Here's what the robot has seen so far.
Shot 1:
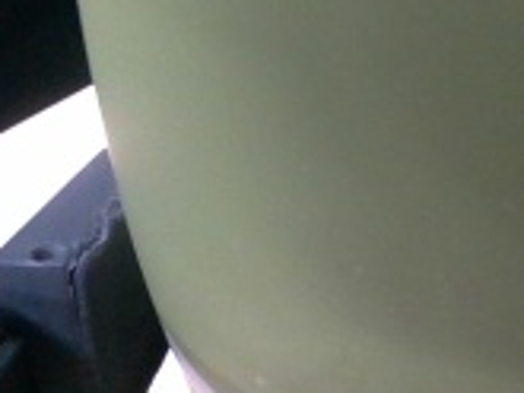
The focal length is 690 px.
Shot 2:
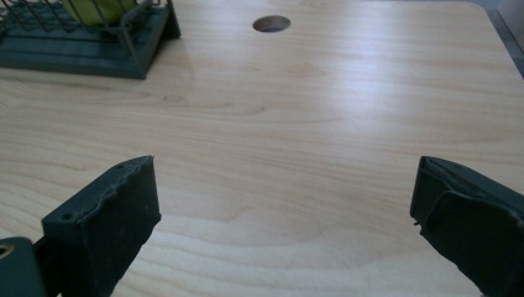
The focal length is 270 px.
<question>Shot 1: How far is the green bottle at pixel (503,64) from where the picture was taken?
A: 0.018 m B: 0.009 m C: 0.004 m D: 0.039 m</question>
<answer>D: 0.039 m</answer>
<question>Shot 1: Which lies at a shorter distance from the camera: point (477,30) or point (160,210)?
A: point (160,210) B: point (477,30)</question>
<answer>B: point (477,30)</answer>
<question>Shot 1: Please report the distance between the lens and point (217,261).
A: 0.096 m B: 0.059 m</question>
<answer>B: 0.059 m</answer>
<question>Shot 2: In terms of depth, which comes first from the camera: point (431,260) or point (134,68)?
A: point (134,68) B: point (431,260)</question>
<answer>B: point (431,260)</answer>
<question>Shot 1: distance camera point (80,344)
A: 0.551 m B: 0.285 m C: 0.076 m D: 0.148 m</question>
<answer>C: 0.076 m</answer>
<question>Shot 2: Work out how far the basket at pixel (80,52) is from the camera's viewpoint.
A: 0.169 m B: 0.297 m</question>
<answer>B: 0.297 m</answer>
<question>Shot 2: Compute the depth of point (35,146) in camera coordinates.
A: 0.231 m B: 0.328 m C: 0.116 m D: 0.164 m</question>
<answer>A: 0.231 m</answer>
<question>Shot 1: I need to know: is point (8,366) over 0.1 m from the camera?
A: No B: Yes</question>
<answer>A: No</answer>
